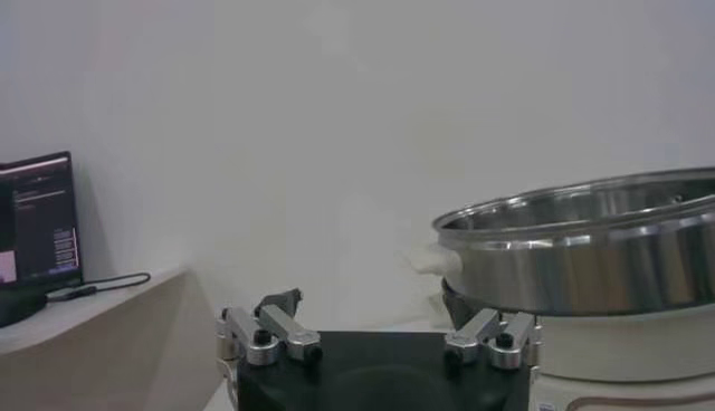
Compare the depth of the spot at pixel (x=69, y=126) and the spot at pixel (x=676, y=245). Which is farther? the spot at pixel (x=69, y=126)
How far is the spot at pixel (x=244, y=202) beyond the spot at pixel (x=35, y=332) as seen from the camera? 0.314 meters
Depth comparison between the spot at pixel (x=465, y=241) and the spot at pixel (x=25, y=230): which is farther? the spot at pixel (x=25, y=230)
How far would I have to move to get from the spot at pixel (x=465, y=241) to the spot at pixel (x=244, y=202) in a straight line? 0.485 meters
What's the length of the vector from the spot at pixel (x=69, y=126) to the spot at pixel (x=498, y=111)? 0.830 meters
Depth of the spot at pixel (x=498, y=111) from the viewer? 0.685 meters
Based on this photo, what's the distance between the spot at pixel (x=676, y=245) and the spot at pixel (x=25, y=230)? 0.968 meters
